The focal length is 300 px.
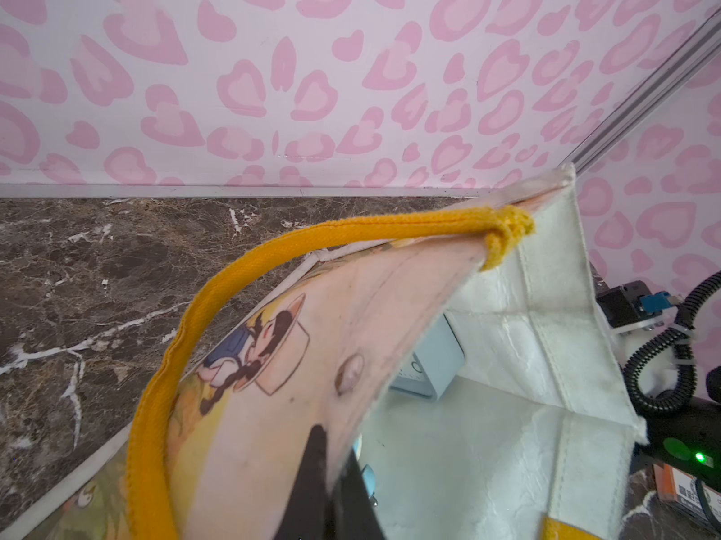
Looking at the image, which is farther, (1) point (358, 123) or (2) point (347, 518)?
(1) point (358, 123)

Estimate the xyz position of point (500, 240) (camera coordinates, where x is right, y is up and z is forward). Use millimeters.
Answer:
(45, 9, 103)

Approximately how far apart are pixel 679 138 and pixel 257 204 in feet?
2.25

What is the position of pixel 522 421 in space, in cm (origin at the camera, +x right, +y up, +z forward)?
(11.2, -10.0, 22.6)

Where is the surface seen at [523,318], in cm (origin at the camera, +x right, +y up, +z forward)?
(9.9, -2.8, 19.8)

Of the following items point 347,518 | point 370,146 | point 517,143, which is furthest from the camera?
point 517,143

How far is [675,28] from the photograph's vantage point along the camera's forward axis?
48.5 centimetres

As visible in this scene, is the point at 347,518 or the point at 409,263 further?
the point at 409,263

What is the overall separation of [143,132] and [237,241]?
16.5 centimetres

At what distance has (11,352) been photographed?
247 millimetres

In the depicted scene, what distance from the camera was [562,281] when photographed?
17.3 centimetres

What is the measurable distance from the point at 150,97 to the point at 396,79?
301 mm

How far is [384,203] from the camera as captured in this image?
0.51 meters

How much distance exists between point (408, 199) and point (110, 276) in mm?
443

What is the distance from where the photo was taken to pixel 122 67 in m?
0.29

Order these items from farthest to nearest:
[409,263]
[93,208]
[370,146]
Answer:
1. [370,146]
2. [93,208]
3. [409,263]

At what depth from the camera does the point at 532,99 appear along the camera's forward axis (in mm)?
508

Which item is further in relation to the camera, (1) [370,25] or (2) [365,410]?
(1) [370,25]

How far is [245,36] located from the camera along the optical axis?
0.31 m

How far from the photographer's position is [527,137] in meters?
0.58

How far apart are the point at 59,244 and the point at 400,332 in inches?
16.38

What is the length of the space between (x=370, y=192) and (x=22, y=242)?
1.496 feet

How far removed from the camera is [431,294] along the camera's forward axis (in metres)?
0.09
